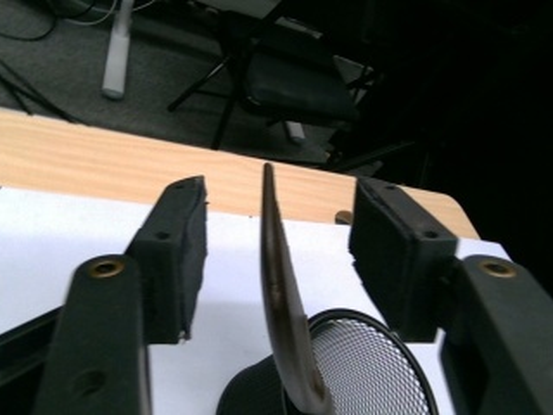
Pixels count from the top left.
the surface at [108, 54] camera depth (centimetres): 133.0
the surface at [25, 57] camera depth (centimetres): 116.9
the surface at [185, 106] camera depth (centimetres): 140.6
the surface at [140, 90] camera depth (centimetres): 133.7
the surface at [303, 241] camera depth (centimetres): 36.5
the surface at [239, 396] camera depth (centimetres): 21.7
